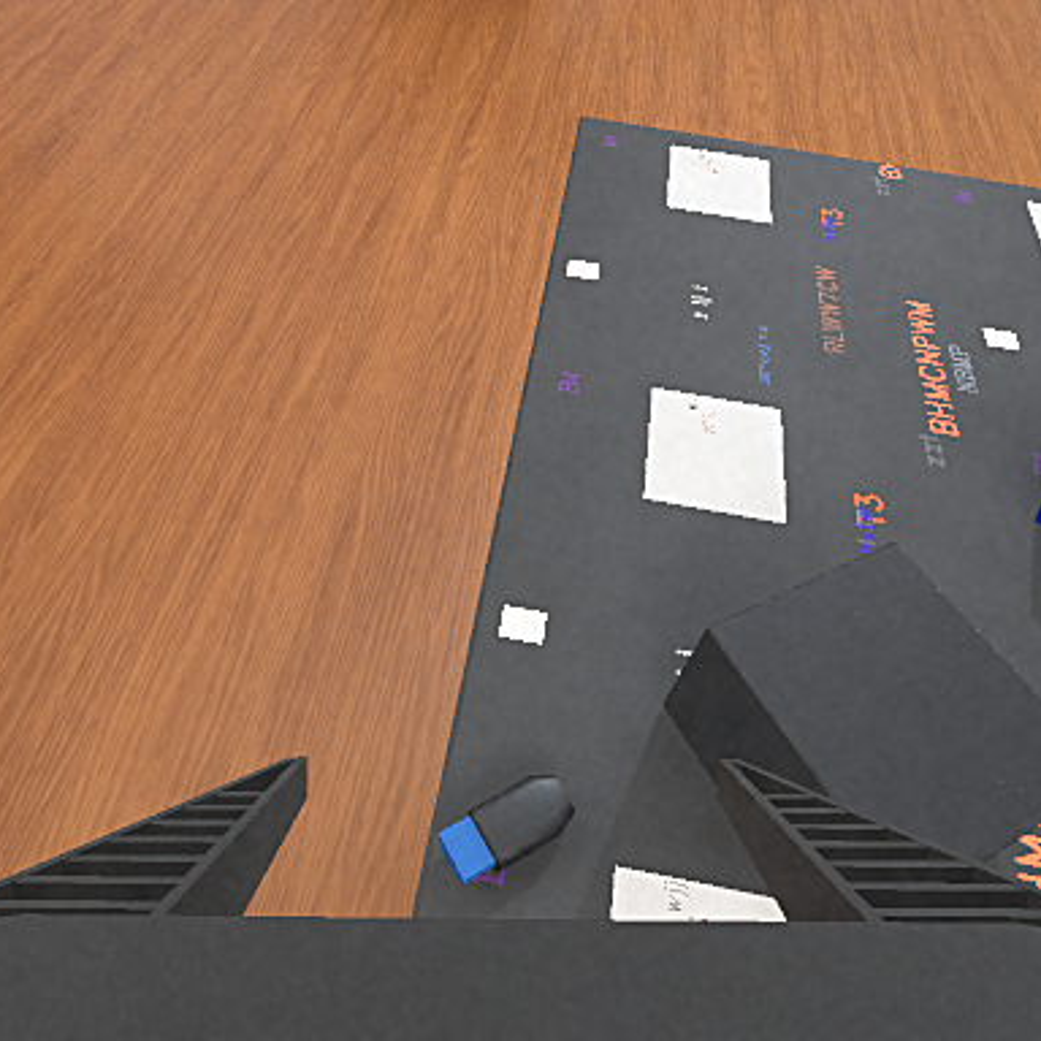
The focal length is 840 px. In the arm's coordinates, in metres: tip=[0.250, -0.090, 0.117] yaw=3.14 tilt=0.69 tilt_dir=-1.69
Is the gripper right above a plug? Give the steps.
Plug: pixel (508, 828)
Where the gripper would land if it went straight down: (476, 907)
Offset right in the image ≈ 0.008 m
Offset up in the image ≈ 0.018 m
Image right, in the arm's axes = (cos(yaw), sin(yaw)) = (cos(3.14), sin(3.14)) = (-1.000, 0.002)
Image up, in the arm's axes = (-sin(yaw), cos(yaw)) = (-0.002, -1.000)
Move = offset right × image right + offset up × image up = 0.008 × (-1.000, 0.002) + 0.018 × (-0.002, -1.000) = (-0.008, -0.018) m
New position = tip + move = (0.250, -0.090) + (-0.008, -0.018) = (0.242, -0.108) m
Length of the move = √((-0.008)² + (-0.018)²) = 0.01970 m
Lined up (within 0.02 m)? 0.01970 < 0.02, so yes
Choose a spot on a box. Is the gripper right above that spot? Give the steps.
Box: pixel (885, 708)
Where the gripper would land if it went straight down: (476, 907)
Offset right in the image ≈ 0.104 m
Offset up in the image ≈ 0.040 m
Image right, in the arm's axes = (cos(yaw), sin(yaw)) = (cos(3.14), sin(3.14)) = (-1.000, 0.002)
Image up, in the arm's axes = (-sin(yaw), cos(yaw)) = (-0.002, -1.000)
Move = offset right × image right + offset up × image up = 0.104 × (-1.000, 0.002) + 0.040 × (-0.002, -1.000) = (-0.104, -0.040) m
New position = tip + move = (0.250, -0.090) + (-0.104, -0.040) = (0.146, -0.130) m
Length of the move = √((-0.104)² + (-0.040)²) = 0.111 m
Lined up (within 0.02 m)? 0.111 ≥ 0.02, so no
